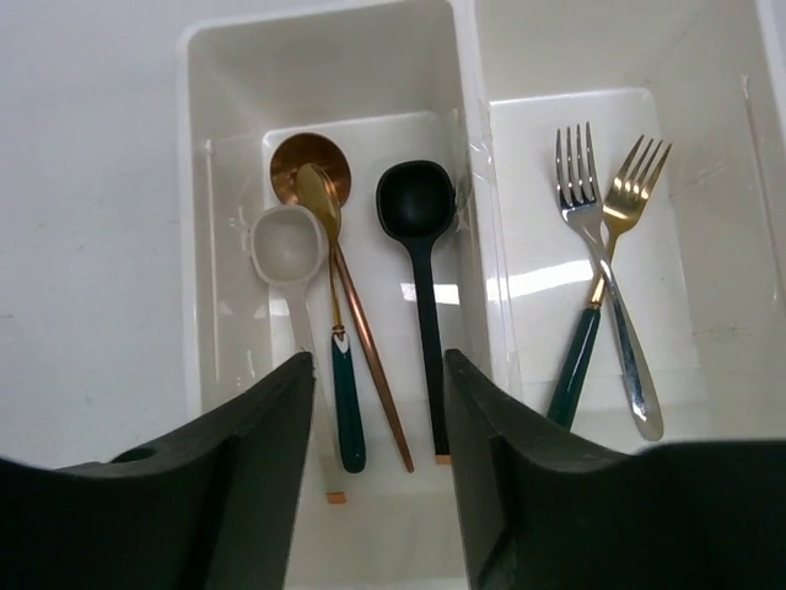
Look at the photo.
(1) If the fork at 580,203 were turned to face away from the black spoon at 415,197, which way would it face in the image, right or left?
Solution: right
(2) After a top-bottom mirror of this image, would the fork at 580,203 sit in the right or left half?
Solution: right
